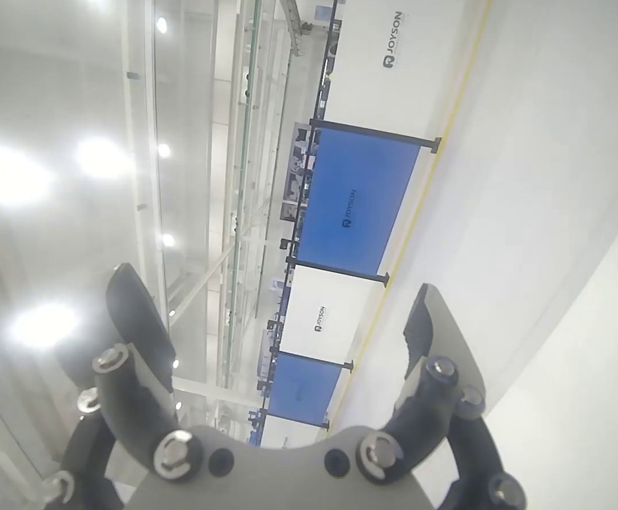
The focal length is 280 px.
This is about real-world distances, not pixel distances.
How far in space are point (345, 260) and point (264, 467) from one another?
10.697ft

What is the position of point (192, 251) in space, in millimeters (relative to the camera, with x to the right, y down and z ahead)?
(-2098, -62, 4776)

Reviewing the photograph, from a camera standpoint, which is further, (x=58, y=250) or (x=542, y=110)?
(x=58, y=250)

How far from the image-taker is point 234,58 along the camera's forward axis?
4635mm

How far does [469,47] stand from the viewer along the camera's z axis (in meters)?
2.419

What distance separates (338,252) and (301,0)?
4753 millimetres

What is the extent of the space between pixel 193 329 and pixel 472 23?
5084mm

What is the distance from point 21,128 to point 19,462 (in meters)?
3.891

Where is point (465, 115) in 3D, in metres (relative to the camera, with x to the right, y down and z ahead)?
(1.253, -1.114, 2.311)

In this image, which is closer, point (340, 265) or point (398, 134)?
point (398, 134)

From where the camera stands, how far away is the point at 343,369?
406.6cm

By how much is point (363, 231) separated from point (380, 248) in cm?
30.0

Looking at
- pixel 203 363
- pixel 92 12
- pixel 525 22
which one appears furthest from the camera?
pixel 203 363

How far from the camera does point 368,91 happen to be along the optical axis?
257.4 cm

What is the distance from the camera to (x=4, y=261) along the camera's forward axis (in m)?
2.568

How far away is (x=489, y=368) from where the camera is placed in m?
1.494

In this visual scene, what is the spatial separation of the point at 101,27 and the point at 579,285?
487.0 cm

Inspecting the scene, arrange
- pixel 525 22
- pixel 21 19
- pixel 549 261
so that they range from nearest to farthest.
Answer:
1. pixel 549 261
2. pixel 525 22
3. pixel 21 19

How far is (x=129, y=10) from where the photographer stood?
3.155m

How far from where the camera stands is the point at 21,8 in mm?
2260

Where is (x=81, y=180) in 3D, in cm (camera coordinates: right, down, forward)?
(-281.7, -94.0, 312.5)

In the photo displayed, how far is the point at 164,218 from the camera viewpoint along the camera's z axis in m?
4.184
